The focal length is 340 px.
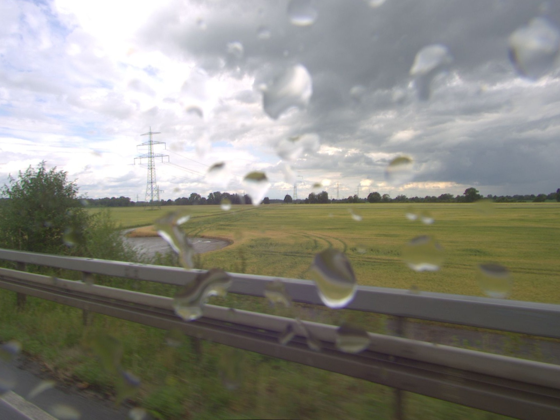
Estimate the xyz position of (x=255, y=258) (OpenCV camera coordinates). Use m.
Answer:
(-2.31, 4.42, 32.23)

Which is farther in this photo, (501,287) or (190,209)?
(501,287)

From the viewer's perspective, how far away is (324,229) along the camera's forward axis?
214 ft

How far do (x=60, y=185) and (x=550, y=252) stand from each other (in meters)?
42.2

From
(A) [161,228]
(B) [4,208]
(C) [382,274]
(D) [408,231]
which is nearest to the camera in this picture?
(B) [4,208]

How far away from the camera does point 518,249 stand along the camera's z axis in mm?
37756

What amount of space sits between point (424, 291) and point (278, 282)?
8.96m

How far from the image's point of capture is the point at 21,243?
928cm

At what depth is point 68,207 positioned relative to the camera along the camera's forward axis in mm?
9883

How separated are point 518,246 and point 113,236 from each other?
149ft

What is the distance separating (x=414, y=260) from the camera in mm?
31582

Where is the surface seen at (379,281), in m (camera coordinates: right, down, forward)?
(6.66, 4.59, 23.31)

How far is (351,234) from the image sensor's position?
5590 centimetres

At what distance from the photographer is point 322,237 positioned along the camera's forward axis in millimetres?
52988

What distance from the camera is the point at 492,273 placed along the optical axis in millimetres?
25521

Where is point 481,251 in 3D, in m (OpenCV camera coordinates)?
(20.73, 4.18, 36.69)

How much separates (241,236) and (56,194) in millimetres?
46088

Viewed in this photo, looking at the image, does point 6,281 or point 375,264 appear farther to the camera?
point 375,264

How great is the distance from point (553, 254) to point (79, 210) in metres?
40.7

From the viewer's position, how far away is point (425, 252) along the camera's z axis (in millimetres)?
36337

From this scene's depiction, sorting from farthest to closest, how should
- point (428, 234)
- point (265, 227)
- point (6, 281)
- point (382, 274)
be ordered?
point (265, 227), point (428, 234), point (382, 274), point (6, 281)

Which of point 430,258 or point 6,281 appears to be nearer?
point 6,281

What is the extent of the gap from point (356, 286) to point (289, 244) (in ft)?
71.9
